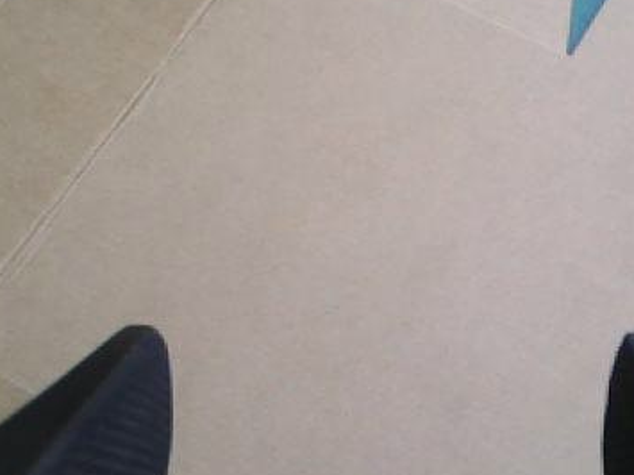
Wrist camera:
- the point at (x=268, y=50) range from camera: 46 cm
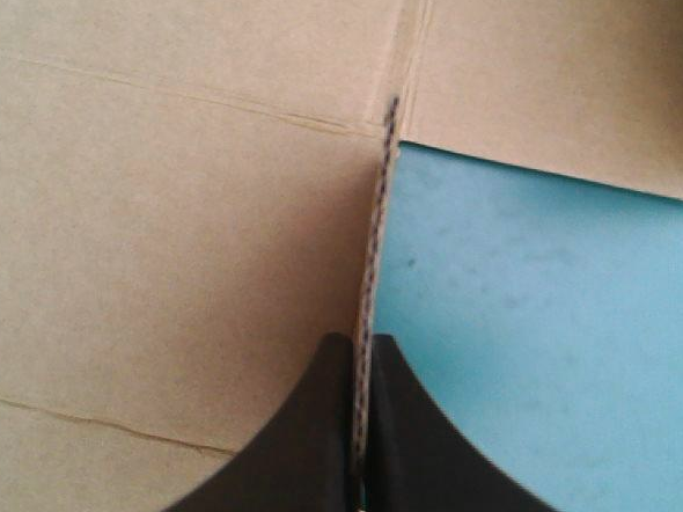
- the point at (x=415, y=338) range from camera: 17 cm
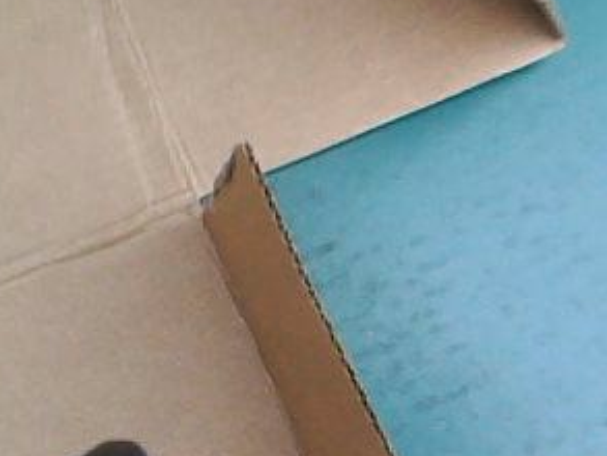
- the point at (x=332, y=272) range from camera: 27 cm
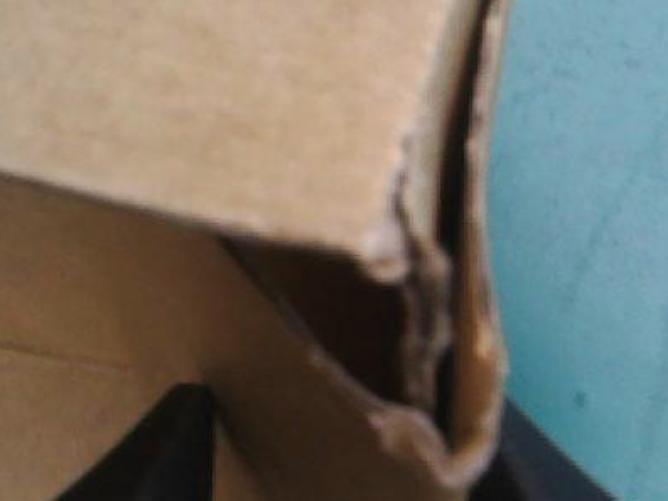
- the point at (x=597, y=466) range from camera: 25 cm
